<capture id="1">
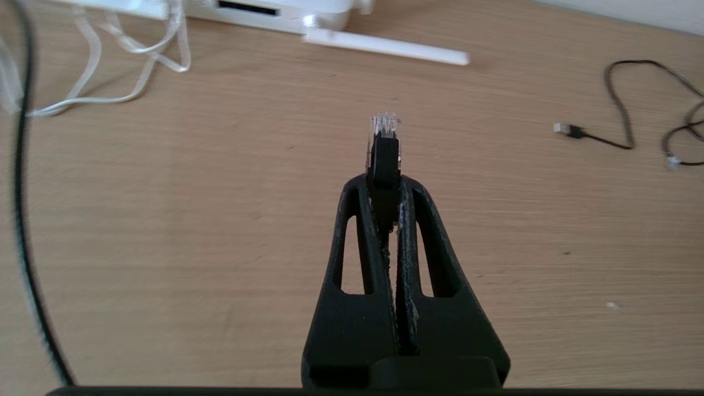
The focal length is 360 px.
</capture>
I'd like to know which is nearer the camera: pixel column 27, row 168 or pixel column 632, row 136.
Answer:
pixel column 27, row 168
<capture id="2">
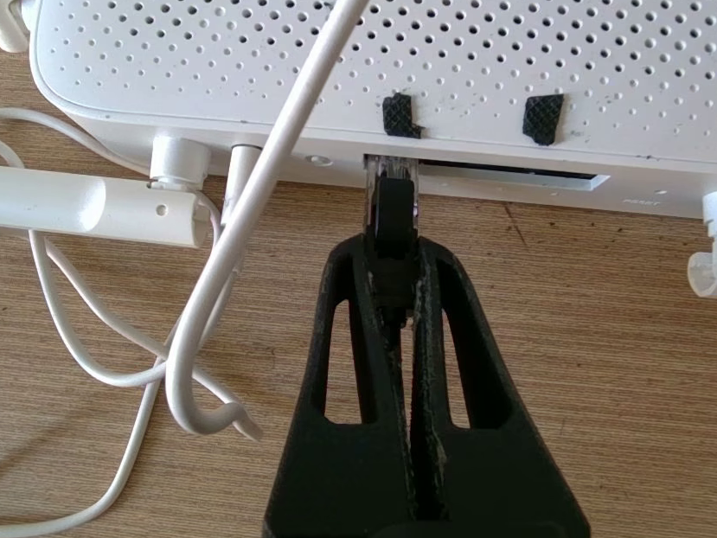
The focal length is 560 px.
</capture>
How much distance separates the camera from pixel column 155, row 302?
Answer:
15.4 cm
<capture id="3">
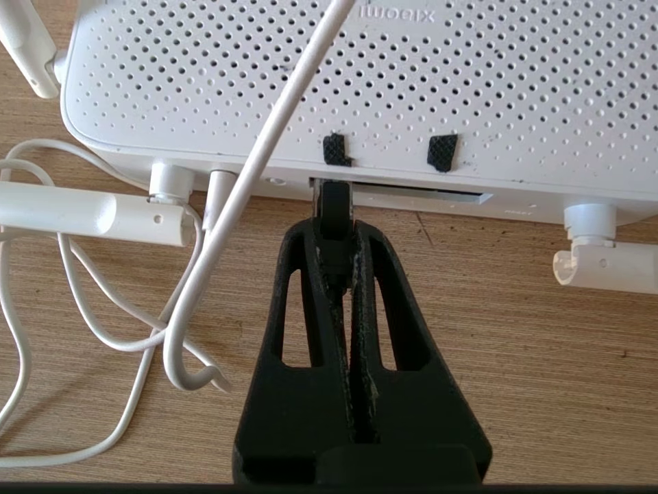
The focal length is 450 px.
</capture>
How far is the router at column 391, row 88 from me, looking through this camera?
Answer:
13.7 cm
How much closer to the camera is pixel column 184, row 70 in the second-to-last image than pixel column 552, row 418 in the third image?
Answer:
2.3 cm
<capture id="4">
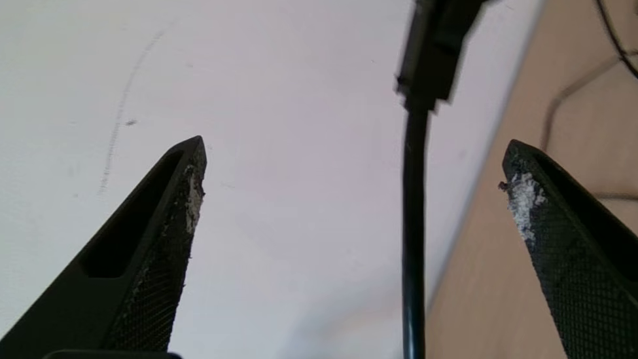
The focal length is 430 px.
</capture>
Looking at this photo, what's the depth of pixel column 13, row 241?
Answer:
35.5 cm
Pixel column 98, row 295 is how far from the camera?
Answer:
6.8 cm
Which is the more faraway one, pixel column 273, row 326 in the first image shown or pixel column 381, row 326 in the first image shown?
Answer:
pixel column 273, row 326 in the first image shown
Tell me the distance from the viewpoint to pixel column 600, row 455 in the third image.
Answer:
15.0 cm
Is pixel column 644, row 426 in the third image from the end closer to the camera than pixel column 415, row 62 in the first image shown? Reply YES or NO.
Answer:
YES
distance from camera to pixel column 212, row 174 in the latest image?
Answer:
40.5 cm
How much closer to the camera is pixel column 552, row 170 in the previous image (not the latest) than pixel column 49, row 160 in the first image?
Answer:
13.1 cm
